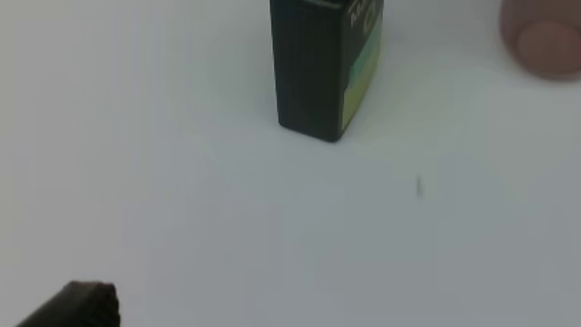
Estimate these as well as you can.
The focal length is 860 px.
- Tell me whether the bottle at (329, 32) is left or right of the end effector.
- From the hand's current position, the bottle at (329, 32) is to the left.
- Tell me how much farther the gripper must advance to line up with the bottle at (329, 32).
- The approach depth from the fingertips to the bottle at (329, 32) is about 230 millimeters.
